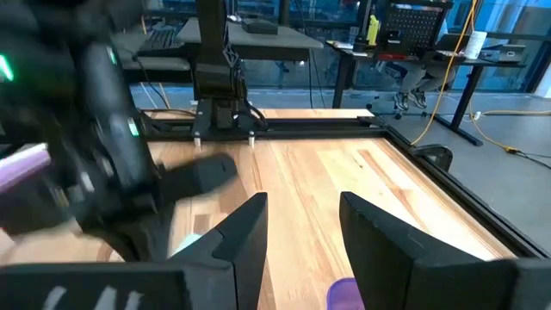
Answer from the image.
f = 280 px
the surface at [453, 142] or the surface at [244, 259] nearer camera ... surface at [244, 259]
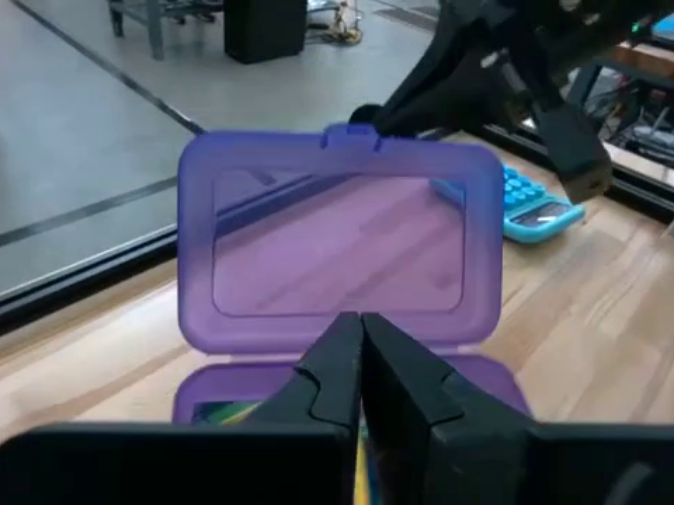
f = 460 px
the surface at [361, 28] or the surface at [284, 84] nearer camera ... surface at [284, 84]
